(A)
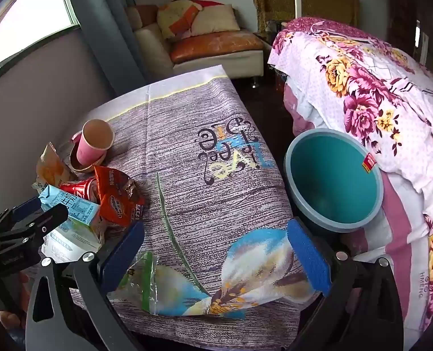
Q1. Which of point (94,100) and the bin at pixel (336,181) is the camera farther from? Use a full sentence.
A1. Given point (94,100) and the bin at pixel (336,181), the farther one from the lens is point (94,100).

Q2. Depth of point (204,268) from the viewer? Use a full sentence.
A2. The distance from the camera to point (204,268) is 186 mm.

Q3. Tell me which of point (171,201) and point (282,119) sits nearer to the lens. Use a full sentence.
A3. When point (171,201) and point (282,119) are compared by distance to the camera, the closer is point (171,201).

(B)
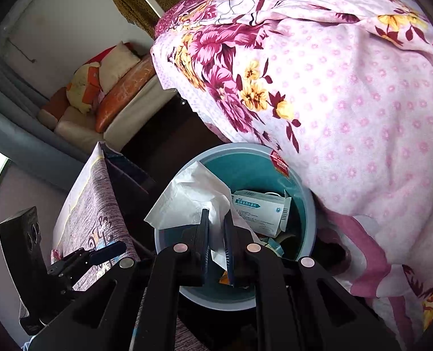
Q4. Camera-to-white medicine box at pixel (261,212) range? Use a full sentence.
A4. Relative to the camera, the white medicine box at pixel (261,212) sits at a depth of 300 mm.

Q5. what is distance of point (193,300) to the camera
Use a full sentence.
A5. The range from the camera to point (193,300) is 185 mm.

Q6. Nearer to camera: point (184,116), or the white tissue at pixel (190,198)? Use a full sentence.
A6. Comparing point (184,116) and the white tissue at pixel (190,198), the smaller distance from the camera belongs to the white tissue at pixel (190,198).

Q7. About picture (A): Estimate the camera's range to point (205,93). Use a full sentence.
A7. Relative to the camera, point (205,93) sits at a depth of 384 mm.

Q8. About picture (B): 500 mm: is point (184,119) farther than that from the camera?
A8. yes

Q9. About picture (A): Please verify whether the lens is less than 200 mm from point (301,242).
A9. yes

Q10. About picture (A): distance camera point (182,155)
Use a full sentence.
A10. The camera sees point (182,155) at a depth of 287 mm.

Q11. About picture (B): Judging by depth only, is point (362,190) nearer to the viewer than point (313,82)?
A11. yes

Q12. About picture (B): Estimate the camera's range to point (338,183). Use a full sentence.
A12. In camera coordinates, point (338,183) has a depth of 89 mm.

